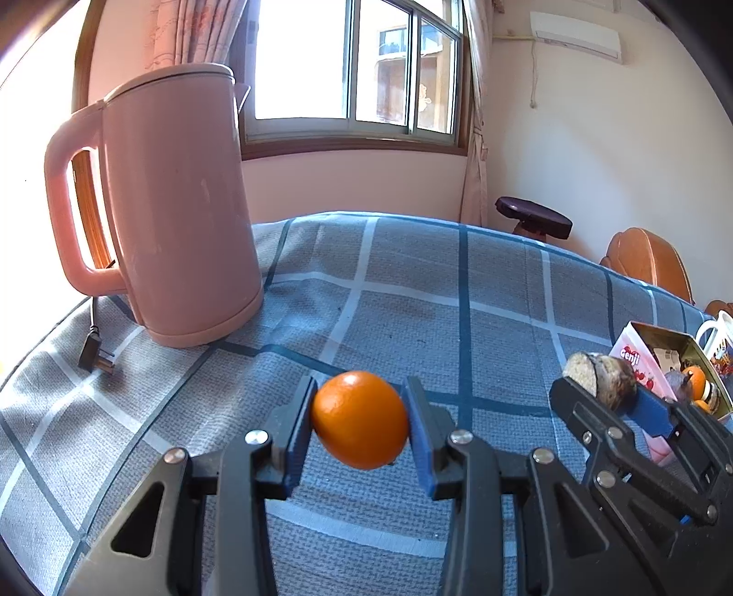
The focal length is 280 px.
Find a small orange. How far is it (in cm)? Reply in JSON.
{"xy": [360, 423], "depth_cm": 9.1}
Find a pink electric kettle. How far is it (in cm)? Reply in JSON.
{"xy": [164, 135], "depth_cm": 13.0}
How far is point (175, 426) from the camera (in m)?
0.147
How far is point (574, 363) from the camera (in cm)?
10.7
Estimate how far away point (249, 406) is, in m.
0.159
